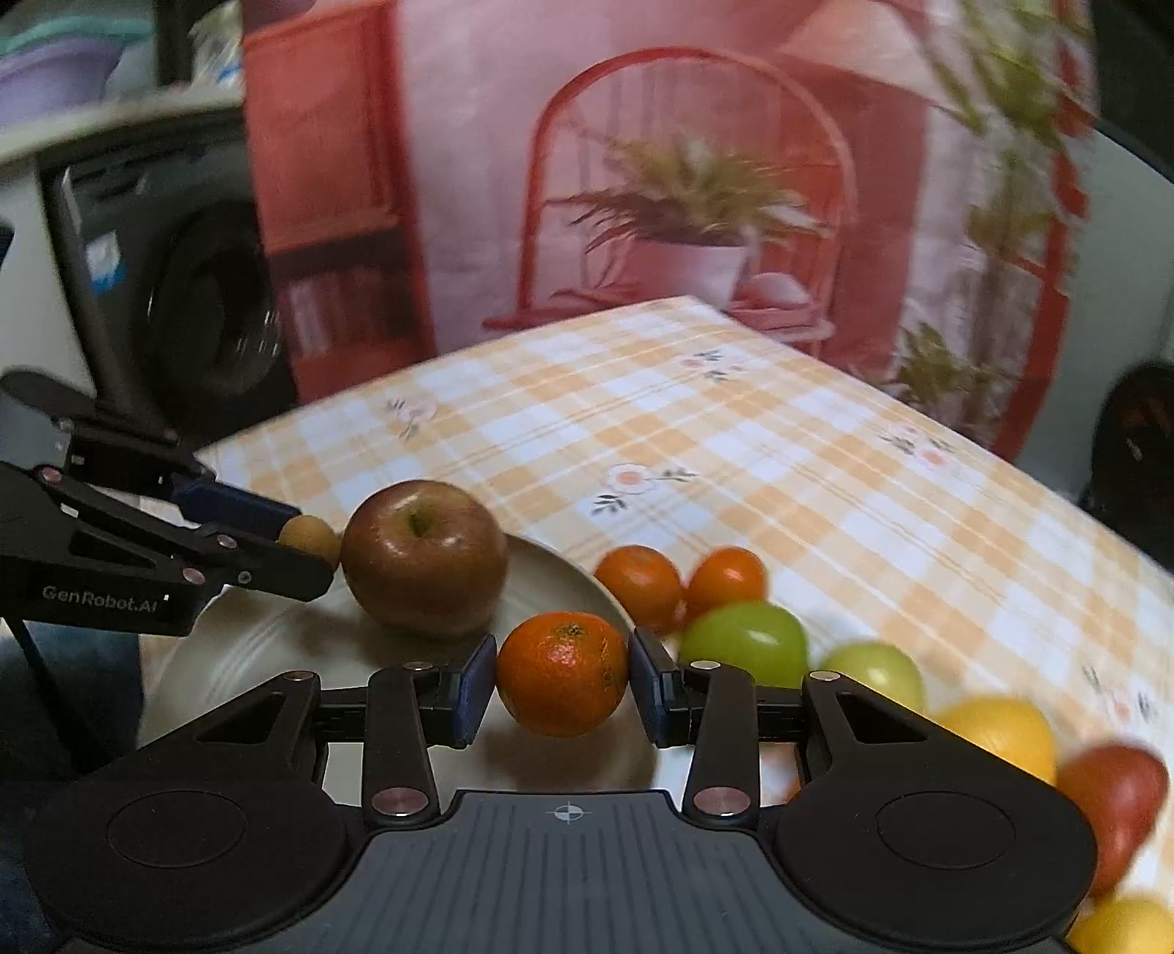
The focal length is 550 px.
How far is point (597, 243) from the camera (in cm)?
59.3
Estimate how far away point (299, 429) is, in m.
0.379
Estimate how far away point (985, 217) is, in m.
0.520
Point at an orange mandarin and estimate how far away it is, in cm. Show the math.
Position in the image: (563, 674)
Endpoints: (562, 610), (562, 737)
Size in the image = 737 - 610 = 127 px
Real size ≈ 3.3 cm
Distance from the camera = focal length × real size / size in the image = 550 × 3.3 / 127 = 14.3 cm
